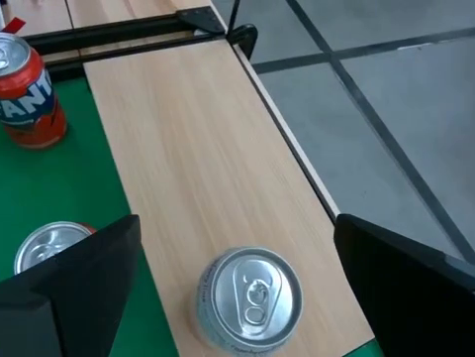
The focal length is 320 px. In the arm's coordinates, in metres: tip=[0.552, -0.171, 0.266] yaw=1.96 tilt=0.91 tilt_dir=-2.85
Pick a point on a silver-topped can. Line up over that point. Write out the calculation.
Silver-topped can: pixel (248, 297)
Where the gripper would land: (214, 287)
Gap right in the picture: about 0.020 m
Gap up in the picture: about -0.005 m
Picture right, in the arm's axes = (cos(yaw), sin(yaw)) = (cos(1.96), sin(1.96)) = (-0.379, 0.925)
Picture up, in the arm's axes = (-sin(yaw), cos(yaw)) = (-0.925, -0.379)
Move = gap right * picture right + gap up * picture up = 0.020 * (-0.379, 0.925) + (-0.005) * (-0.925, -0.379) = (-0.003, 0.020) m
Goal = tip + move = (0.552, -0.171) + (-0.003, 0.020) = (0.549, -0.151) m
Distance to move = sqrt((-0.003)^2 + 0.020^2) = 0.02022 m
Lined up before the move (within 0.02 m)? 0.02022 >= 0.02, so no
